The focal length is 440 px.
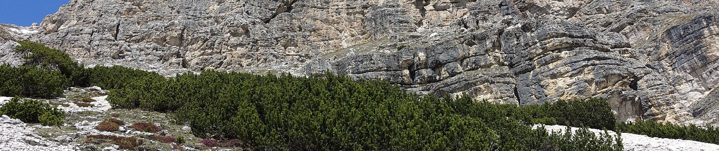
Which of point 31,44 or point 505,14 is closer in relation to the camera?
point 31,44

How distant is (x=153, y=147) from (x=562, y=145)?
16097 mm

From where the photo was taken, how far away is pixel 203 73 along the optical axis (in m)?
30.0

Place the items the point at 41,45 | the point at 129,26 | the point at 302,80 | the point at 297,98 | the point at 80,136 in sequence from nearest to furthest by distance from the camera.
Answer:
the point at 80,136
the point at 297,98
the point at 302,80
the point at 41,45
the point at 129,26

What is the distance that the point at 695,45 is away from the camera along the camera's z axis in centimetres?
5162

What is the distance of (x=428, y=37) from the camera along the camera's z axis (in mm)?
68062

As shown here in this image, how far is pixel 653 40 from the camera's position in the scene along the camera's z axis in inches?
2272

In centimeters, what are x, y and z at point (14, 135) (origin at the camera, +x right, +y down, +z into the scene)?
(-1057, 184, 1360)

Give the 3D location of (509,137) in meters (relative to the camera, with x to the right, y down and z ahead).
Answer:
(5.77, 2.39, 17.11)

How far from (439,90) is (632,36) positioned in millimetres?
28339

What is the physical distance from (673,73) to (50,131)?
61.8 meters

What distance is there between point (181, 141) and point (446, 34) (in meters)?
53.4

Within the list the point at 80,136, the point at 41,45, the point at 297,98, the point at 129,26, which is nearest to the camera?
the point at 80,136

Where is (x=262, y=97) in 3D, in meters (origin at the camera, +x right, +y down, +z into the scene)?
(-4.35, 1.01, 19.97)

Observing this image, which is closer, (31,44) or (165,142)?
(165,142)

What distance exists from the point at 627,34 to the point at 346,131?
60317mm

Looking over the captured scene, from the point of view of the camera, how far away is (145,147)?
1516cm

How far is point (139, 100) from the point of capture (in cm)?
2597

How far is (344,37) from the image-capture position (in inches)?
3105

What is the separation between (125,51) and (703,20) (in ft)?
260

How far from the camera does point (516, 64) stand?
57625 mm

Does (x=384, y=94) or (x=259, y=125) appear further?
(x=384, y=94)

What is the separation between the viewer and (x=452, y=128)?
15188 mm
